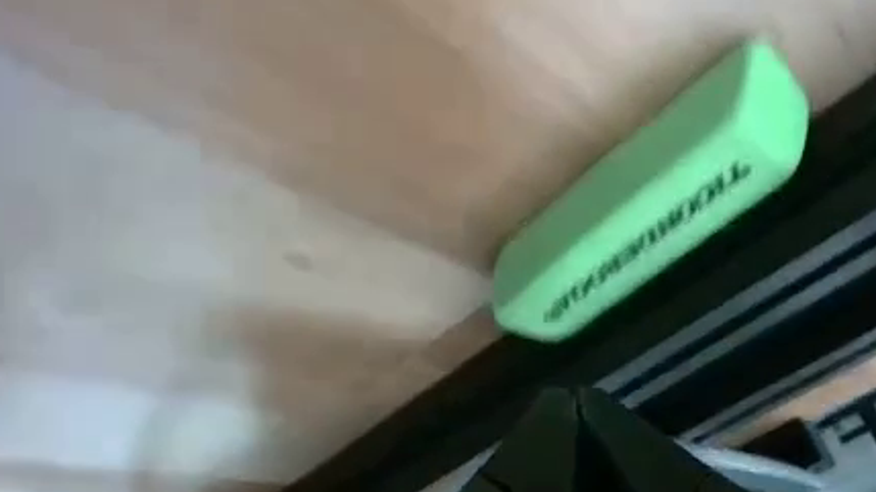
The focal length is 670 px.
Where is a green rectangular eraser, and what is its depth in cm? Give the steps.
Pixel: (715, 152)
Endpoints: (503, 327), (797, 84)
Span in the image = √((797 − 503)² + (327 − 84)²) = 381 px
Actual span ≈ 6.0 cm
Distance from the camera = focal length × actual span / span in the image = 670 × 6.0 / 381 = 10.6 cm
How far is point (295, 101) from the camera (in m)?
0.080
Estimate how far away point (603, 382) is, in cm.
12.8
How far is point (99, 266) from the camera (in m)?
0.092
